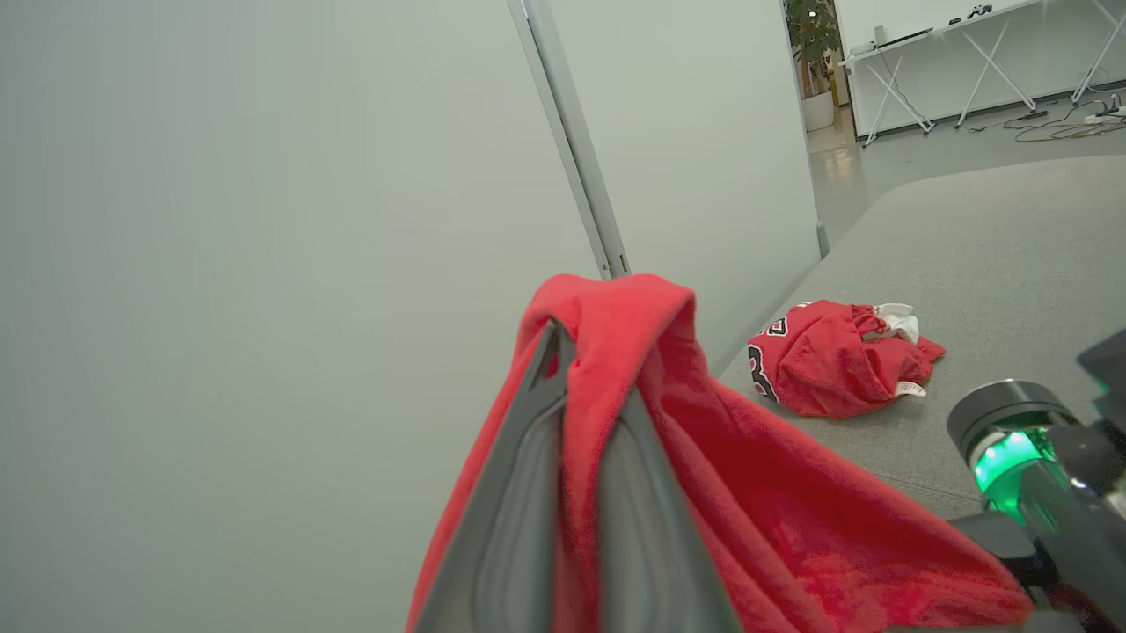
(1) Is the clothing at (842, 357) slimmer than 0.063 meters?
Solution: no
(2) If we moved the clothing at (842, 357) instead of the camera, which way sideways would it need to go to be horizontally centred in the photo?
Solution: left
